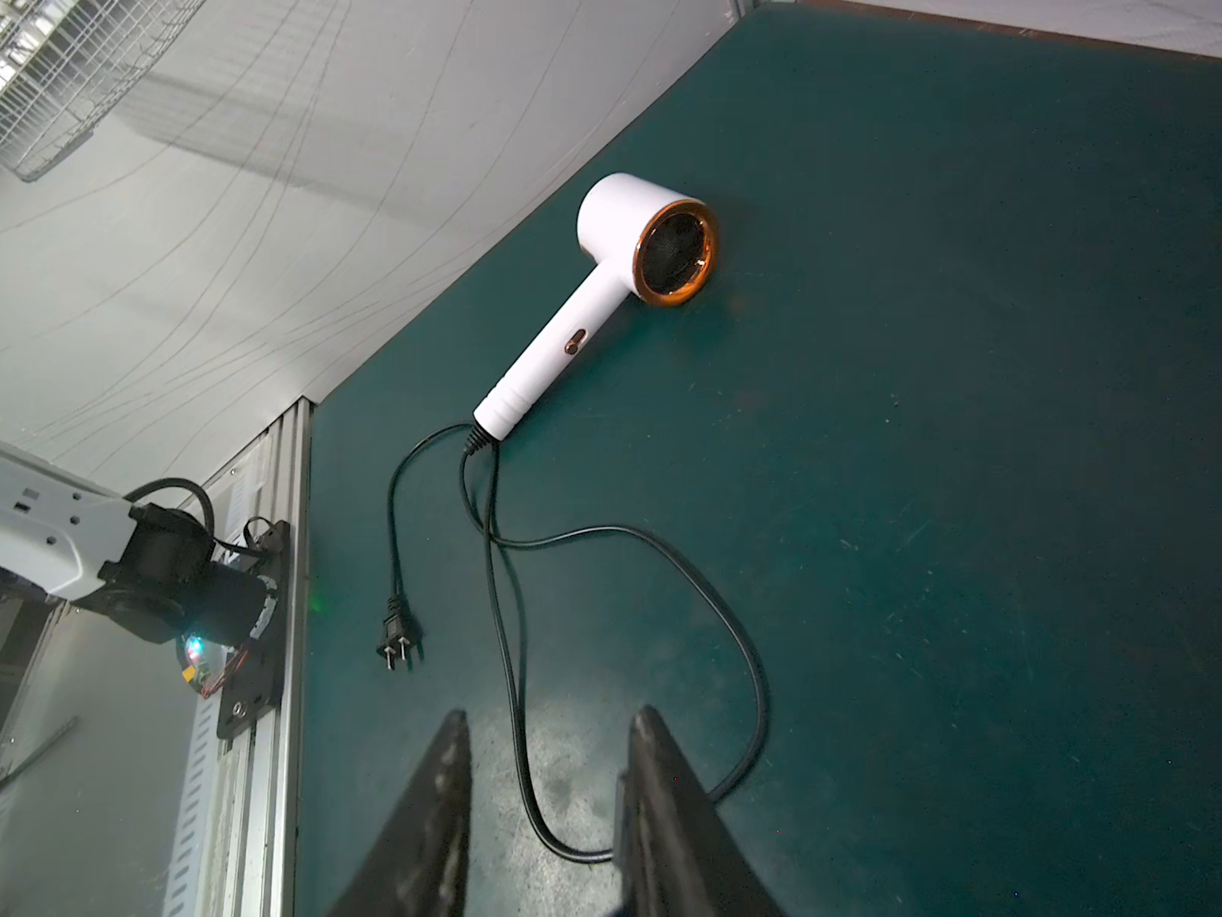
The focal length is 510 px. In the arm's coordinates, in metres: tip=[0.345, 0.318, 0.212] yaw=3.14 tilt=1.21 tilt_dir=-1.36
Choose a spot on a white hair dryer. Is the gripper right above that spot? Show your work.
White hair dryer: pixel (648, 231)
Spot straight below the gripper: (763, 839)
Offset right in the picture ≈ 0.021 m (measured parallel to the ground, though from here the point appears left of the landing spot)
Offset up in the picture ≈ 0.335 m
Picture right, in the arm's axes = (cos(yaw), sin(yaw)) = (cos(3.14), sin(3.14)) = (-1.000, 0.002)
Picture up, in the arm's axes = (-sin(yaw), cos(yaw)) = (-0.002, -1.000)
Move = offset right · picture right + offset up · picture up = 0.021 · (-1.000, 0.002) + 0.335 · (-0.002, -1.000) = (-0.022, -0.335) m
New position = tip + move = (0.345, 0.318) + (-0.022, -0.335) = (0.323, -0.017) m
Distance to move = √((-0.022)² + (-0.335)²) = 0.336 m
Lined up (within 0.02 m)? 0.336 ≥ 0.02, so no
